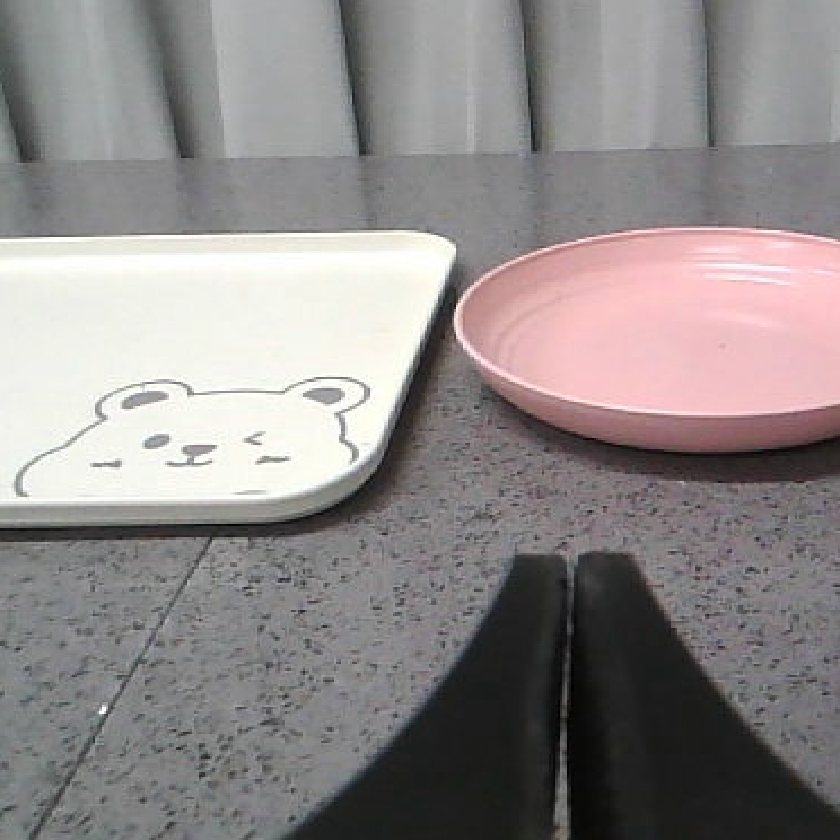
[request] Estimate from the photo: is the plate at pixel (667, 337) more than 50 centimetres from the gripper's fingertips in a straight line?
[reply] No.
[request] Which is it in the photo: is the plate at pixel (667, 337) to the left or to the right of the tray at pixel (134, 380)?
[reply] Right.
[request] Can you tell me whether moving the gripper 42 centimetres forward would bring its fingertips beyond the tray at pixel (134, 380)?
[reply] Yes.
